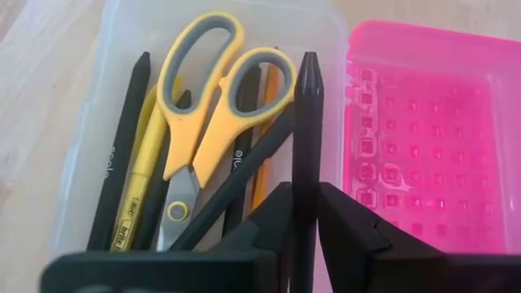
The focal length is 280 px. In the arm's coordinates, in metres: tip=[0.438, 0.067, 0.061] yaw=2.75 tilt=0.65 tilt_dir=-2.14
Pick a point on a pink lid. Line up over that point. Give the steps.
Pink lid: pixel (434, 139)
Going straight down, the gripper lands at: (304, 203)
Error right in the image ≈ 0.106 m
Error up in the image ≈ 0.052 m
Image right, in the arm's axes = (cos(yaw), sin(yaw)) = (cos(2.75), sin(2.75)) = (-0.924, 0.382)
Image up, in the arm's axes = (-sin(yaw), cos(yaw)) = (-0.382, -0.924)
Move = error right × image right + error up × image up = 0.106 × (-0.924, 0.382) + 0.052 × (-0.382, -0.924) = (-0.118, -0.008) m
Target = tip + move = (0.438, 0.067) + (-0.118, -0.008) = (0.320, 0.059) m
Distance to move = √((-0.118)² + (-0.008)²) = 0.118 m
Lined up to begin with (within 0.02 m)? 0.118 ≥ 0.02, so no
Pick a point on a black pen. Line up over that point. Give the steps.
Black pen: pixel (306, 130)
Going straight down, the gripper lands at: (304, 203)
Error right in the image ≈ -0.005 m
Error up in the image ≈ 0.021 m
Image right, in the arm's axes = (cos(yaw), sin(yaw)) = (cos(2.75), sin(2.75)) = (-0.924, 0.382)
Image up, in the arm's axes = (-sin(yaw), cos(yaw)) = (-0.382, -0.924)
Move = error right × image right + error up × image up = -0.005 × (-0.924, 0.382) + 0.021 × (-0.382, -0.924) = (-0.003, -0.021) m
Target = tip + move = (0.438, 0.067) + (-0.003, -0.021) = (0.435, 0.046) m
Distance to move = √((-0.003)² + (-0.021)²) = 0.021 m
Lined up to begin with (within 0.02 m)? 0.021 ≥ 0.02, so no
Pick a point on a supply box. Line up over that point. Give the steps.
Supply box: pixel (79, 156)
Going straight down, the gripper lands at: (304, 203)
Error right in the image ≈ -0.119 m
Error up in the image ≈ 0.031 m
Image right, in the arm's axes = (cos(yaw), sin(yaw)) = (cos(2.75), sin(2.75)) = (-0.924, 0.382)
Image up, in the arm's axes = (-sin(yaw), cos(yaw)) = (-0.382, -0.924)
Move = error right × image right + error up × image up = -0.119 × (-0.924, 0.382) + 0.031 × (-0.382, -0.924) = (0.098, -0.074) m
Target = tip + move = (0.438, 0.067) + (0.098, -0.074) = (0.536, -0.007) m
Distance to move = √(0.098² + (-0.074)²) = 0.123 m
Lined up to begin with (within 0.02 m)? 0.123 ≥ 0.02, so no
